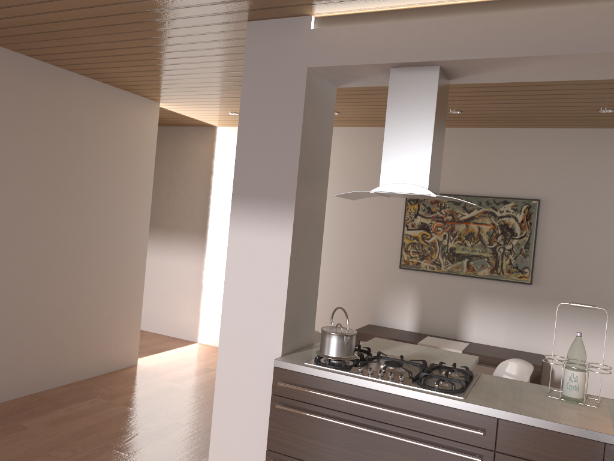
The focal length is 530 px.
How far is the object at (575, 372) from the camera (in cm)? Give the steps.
Edges: (579, 332), (571, 401)
Physical size ≈ 32.5 cm
Size in the image = sqrt((579 - 571)^2 + (401 - 332)^2) = 69 px
Distance from the camera = focal length * physical size / size in the image = 530 * 32.5 / 69 = 249.6 cm
